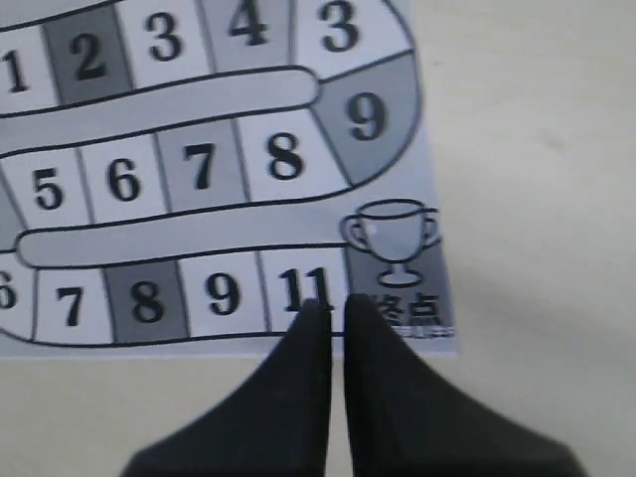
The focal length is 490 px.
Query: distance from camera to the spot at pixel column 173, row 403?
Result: Maybe 278 millimetres.
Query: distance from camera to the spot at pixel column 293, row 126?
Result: Maybe 242 millimetres.
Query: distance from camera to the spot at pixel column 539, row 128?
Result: Maybe 220 millimetres.
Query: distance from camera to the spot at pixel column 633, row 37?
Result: Maybe 207 millimetres.
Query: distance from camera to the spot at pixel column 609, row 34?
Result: Maybe 209 millimetres.
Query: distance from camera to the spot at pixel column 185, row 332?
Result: Maybe 271 millimetres.
